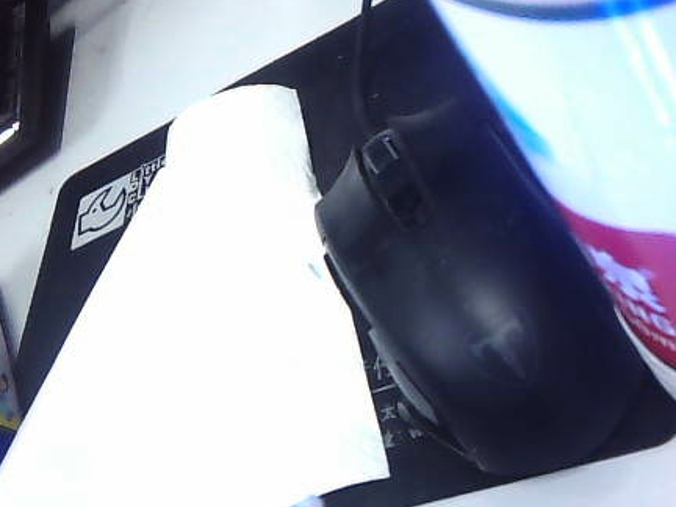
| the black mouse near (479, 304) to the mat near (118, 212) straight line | 8.9 in |
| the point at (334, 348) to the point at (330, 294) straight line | 0.8 in |
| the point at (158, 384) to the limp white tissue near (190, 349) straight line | 0.6 in |
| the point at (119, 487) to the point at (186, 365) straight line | 1.7 in |
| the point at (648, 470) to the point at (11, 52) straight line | 15.1 in |
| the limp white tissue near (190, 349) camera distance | 9.7 in |
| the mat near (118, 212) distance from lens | 13.0 in |
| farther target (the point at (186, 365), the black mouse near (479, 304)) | the point at (186, 365) |
